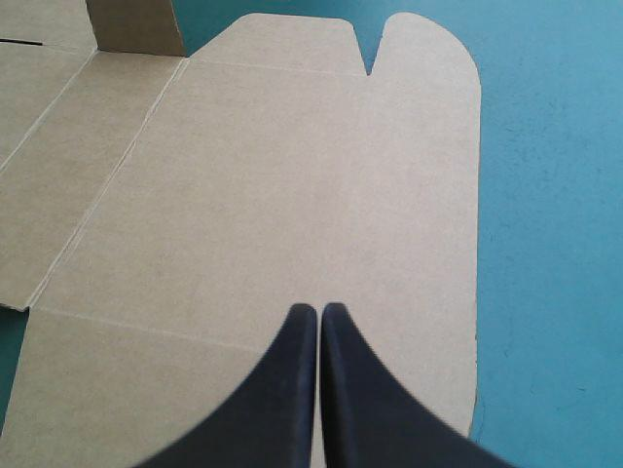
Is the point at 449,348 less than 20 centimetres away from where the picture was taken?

no

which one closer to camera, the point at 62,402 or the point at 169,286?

the point at 62,402

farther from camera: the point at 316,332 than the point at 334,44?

no

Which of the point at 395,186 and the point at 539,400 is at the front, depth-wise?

the point at 539,400

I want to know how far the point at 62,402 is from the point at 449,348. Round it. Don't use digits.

twenty-three centimetres

